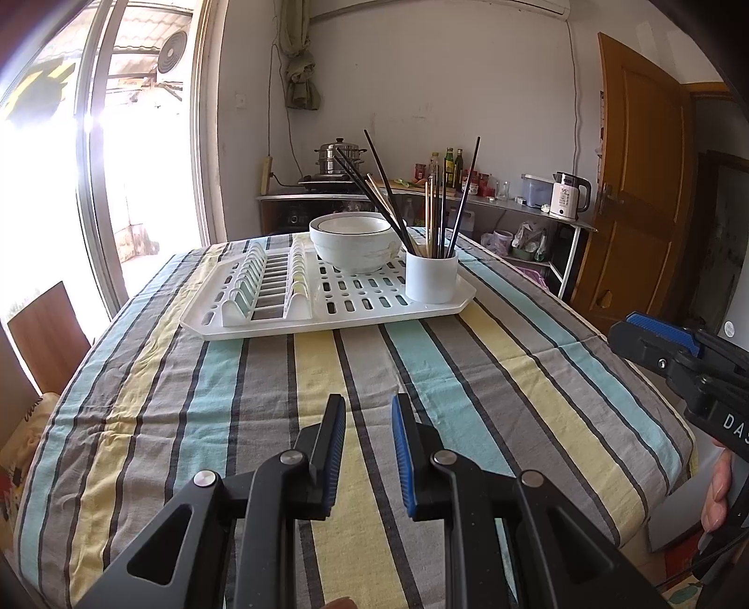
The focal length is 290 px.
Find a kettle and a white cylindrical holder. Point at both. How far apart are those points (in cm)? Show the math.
Kettle: at (565, 195), depth ≈ 104.0 cm
White cylindrical holder: at (430, 278), depth ≈ 34.3 cm
Difference across the image ≈ 103.4 cm
Depth difference = 104.0 - 34.3 = 69.7 cm
Distance = √(difference across the image² + depth difference²) = √(103.4² + 69.7²) = 124.7 cm
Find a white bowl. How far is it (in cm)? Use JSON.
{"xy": [357, 241], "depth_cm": 38.5}
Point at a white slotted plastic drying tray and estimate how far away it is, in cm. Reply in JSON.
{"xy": [258, 293], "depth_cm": 38.9}
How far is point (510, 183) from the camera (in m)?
1.447
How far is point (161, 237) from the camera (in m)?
1.591
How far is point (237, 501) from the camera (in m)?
0.064
